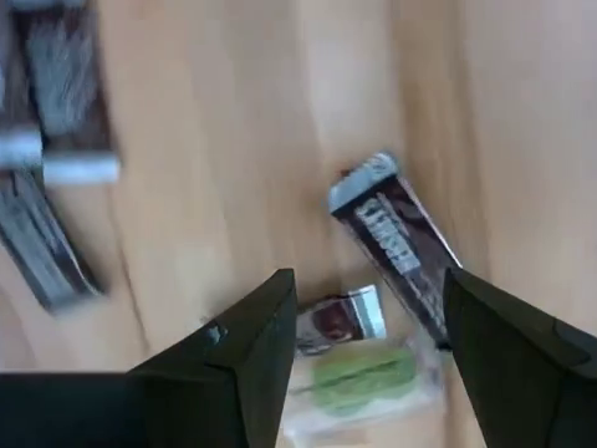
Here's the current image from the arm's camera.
Operator: Does a leftward nudge carry the dark wrapped bar away from the centre or toward the centre of the image?
Robot: toward the centre
Operator: With pixel rows counted downward from the top edge, which has the smaller row number, the dark wrapped bar or the pale green sweet?
Robot: the dark wrapped bar
Operator: Suppose the image is mirrored so that its left and right trade places. Is the dark wrapped bar then on the left or right side?
Robot: left
